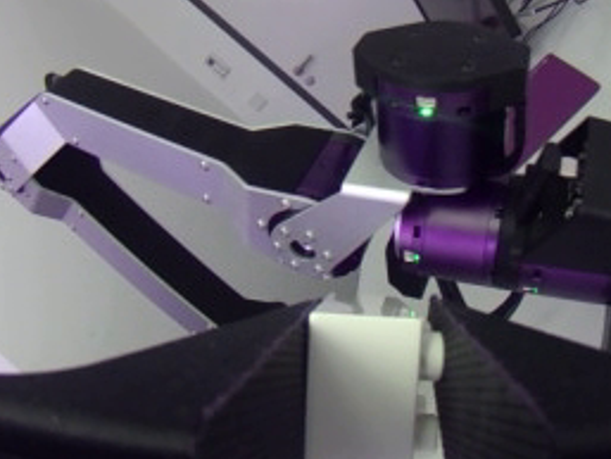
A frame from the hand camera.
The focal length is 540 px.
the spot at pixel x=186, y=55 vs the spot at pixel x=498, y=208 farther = The spot at pixel x=186, y=55.
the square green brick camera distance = Square green brick not visible.
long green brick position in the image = No long green brick visible.
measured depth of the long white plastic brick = 11cm.
